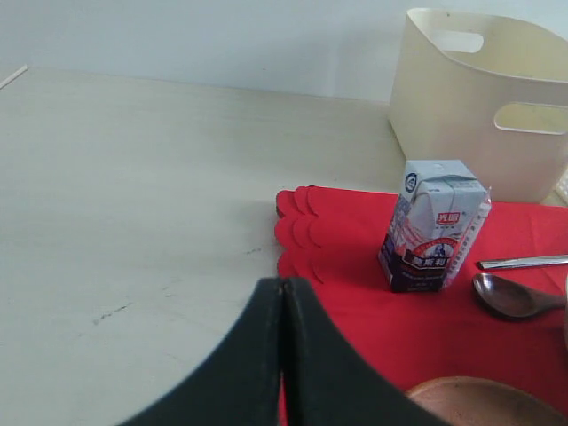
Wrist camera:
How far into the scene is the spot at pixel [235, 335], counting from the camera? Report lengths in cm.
8.5 centimeters
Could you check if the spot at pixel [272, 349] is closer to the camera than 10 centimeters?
Yes
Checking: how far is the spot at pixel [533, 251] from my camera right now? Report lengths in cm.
41.0 centimeters
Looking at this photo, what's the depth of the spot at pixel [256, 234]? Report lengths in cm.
40.6 centimeters
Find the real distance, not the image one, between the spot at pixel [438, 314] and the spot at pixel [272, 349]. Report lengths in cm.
28.9 centimeters
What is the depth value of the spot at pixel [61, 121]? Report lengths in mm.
549 millimeters
